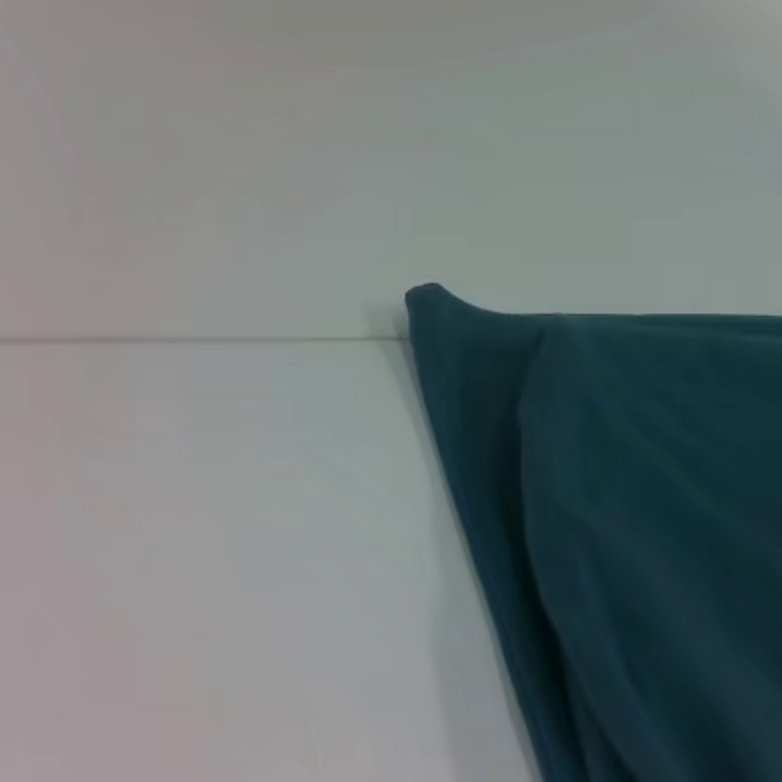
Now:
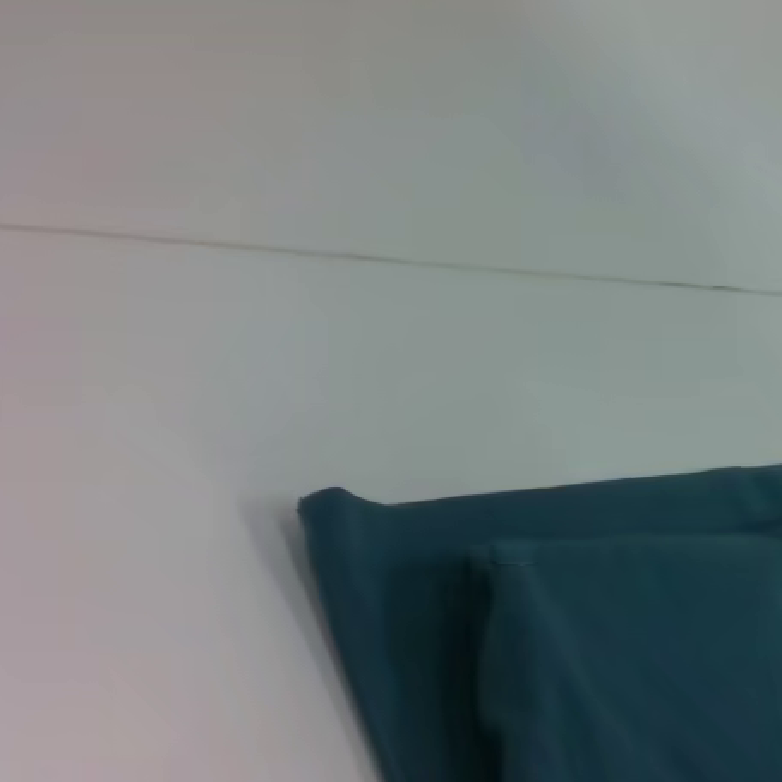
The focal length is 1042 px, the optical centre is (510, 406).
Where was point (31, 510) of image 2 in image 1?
[273, 635]
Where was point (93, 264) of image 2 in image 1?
[330, 371]
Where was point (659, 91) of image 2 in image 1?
out of view
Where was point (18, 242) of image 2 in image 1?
[259, 355]
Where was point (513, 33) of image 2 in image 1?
[744, 87]
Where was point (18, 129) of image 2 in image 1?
[258, 244]
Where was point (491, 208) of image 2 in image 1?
[735, 271]
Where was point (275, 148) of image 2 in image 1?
[504, 234]
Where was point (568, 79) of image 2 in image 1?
out of view
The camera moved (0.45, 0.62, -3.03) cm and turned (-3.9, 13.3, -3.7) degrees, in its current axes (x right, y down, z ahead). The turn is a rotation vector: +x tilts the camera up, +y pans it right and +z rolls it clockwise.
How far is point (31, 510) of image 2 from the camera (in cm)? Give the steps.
Match in image 1: (273, 635)
Lens distortion: small
With the camera's turn undone = (273, 635) rotated by (3.9, -13.3, 3.7) degrees = (-9, 553)
Shift in y = 553 - 510 = 43 px
Pixels from centre = 553 - 406 = 147 px
Depth = (focal length * move down - pixels from centre * move ahead) / shift = (1042 * 0.62 - 147 * (-3.03)) / 43 = (646.04 - (-445.41)) / 43 = 1091.45 / 43 = 25.4 cm
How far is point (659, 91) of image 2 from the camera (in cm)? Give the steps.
Match in image 1: out of view, so can't triangulate
Estimated depth ~ 63.3 cm
